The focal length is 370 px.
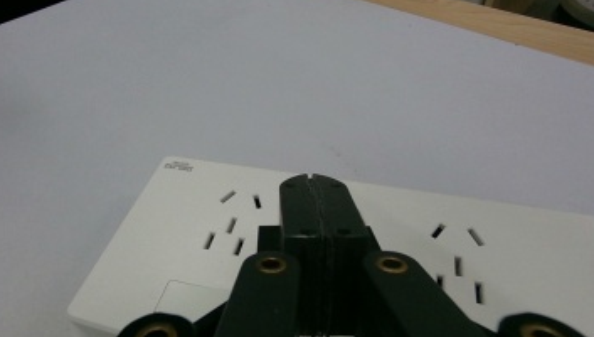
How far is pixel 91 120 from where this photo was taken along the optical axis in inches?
9.58

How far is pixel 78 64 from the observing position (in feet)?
0.972

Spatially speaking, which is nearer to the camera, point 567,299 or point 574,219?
point 567,299

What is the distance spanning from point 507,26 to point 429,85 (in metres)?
0.150

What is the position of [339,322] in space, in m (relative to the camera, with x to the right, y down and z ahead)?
(0.009, 0.033, 0.078)

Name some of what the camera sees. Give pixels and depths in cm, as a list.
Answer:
- white power strip (175, 258): 14.0 cm

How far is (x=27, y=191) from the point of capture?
201mm

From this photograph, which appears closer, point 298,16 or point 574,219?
point 574,219

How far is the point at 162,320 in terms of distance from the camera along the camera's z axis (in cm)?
5.7

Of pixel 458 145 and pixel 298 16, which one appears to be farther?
pixel 298 16

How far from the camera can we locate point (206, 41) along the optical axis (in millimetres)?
311

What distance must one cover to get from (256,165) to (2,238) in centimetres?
13.7

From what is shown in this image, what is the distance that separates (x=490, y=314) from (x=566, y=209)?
0.301 feet

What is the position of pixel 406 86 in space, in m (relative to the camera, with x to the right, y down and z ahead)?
(0.073, -0.055, 0.251)

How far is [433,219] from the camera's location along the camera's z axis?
0.485ft

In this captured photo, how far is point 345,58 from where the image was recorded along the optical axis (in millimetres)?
280

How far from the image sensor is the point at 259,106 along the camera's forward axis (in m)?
0.244

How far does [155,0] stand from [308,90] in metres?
0.230
